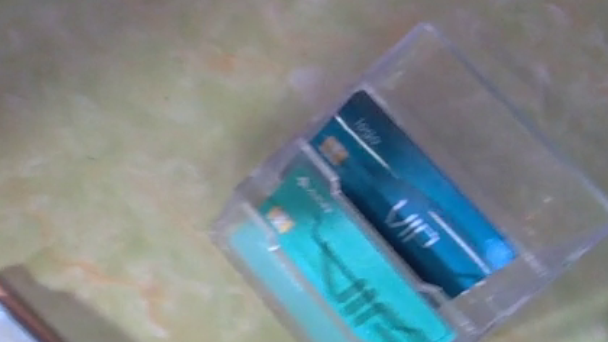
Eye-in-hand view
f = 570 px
the teal-blue credit card seen at (445,238) width (real): 0.035 meters.
the teal-blue credit card seen at (445,238) max extent: 0.085 meters.
